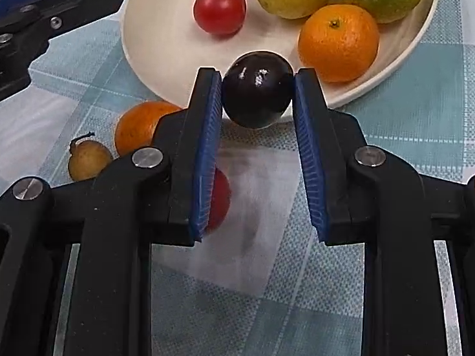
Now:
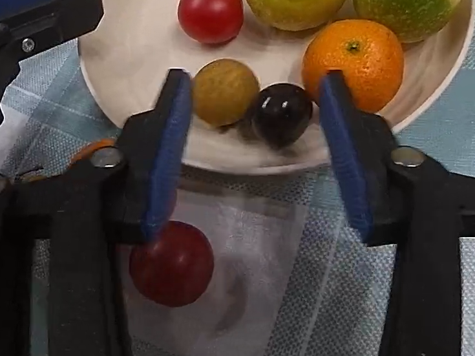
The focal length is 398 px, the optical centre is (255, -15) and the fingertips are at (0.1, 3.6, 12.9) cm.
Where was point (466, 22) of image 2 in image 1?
[431, 3]
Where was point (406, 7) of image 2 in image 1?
out of view
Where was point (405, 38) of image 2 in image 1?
[381, 18]
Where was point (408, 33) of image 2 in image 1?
[382, 13]
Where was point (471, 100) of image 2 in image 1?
[440, 67]
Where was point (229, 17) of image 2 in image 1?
[234, 12]
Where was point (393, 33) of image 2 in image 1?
[369, 14]
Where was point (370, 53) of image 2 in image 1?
[347, 28]
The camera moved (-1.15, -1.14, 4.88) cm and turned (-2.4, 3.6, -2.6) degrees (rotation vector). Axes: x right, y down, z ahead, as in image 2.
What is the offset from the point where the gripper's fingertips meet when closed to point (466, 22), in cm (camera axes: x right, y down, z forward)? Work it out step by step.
Same point in image 1: (431, 3)
Lens distortion: too large to triangulate
Depth by eye ≈ 15.7 cm
Right of the camera ≈ 9.3 cm
Down from the camera ≈ 1.7 cm
From the fingertips = (right, down, depth) − fingertips = (9.3, 1.7, 15.7) − (0.1, 3.6, 12.9) = (9.2, -1.9, 2.8) cm
Would the fingertips close on that exact spot? no
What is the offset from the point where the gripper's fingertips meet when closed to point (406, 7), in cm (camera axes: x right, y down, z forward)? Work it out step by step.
Same point in image 1: out of view, so can't triangulate
Depth by eye ≈ 15.5 cm
Right of the camera ≈ 6.2 cm
Down from the camera ≈ 0.9 cm
From the fingertips = (right, down, depth) − fingertips = (6.2, 0.9, 15.5) − (0.1, 3.6, 12.9) = (6.1, -2.7, 2.6) cm
Would the fingertips close on that exact spot? no
